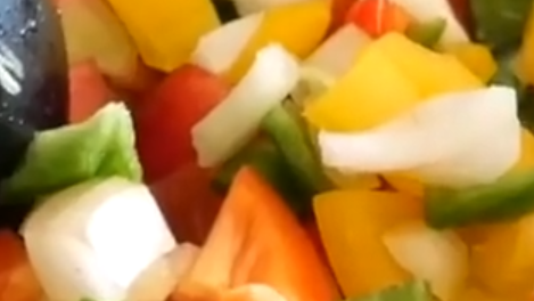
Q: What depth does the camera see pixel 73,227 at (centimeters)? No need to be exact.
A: 42 cm from the camera.
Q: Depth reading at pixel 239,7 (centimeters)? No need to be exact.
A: Somewhere near 48 cm.
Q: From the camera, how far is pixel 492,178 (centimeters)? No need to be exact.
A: Its depth is about 43 cm.
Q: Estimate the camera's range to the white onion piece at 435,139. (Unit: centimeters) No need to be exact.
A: It's about 43 cm away.
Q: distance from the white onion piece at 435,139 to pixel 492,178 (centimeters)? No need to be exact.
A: Straight line: 1 cm.
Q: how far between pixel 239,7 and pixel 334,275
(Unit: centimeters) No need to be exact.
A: I'd say 6 cm.
